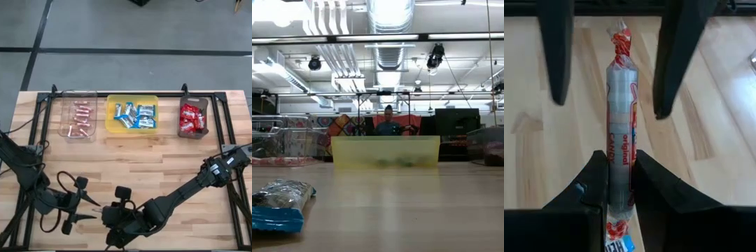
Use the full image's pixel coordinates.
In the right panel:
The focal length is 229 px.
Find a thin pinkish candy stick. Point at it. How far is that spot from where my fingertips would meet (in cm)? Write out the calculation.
Where the fingertips would meet: at (623, 163), depth ≈ 10.9 cm
Thin pinkish candy stick: at (620, 105), depth ≈ 8.8 cm
Ahead = object depth - fingertip depth = 8.8 - 10.9 = -2.1 cm
Right of the fingertips ≈ -0.3 cm
Down from the fingertips ≈ -2.6 cm
Total distance = √(ahead² + right² + down²) = √((-2.1)² + (-0.3)² + (-2.6)²) = 3.4 cm
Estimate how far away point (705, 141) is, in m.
0.312
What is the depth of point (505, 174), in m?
0.252
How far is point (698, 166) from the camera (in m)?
0.292
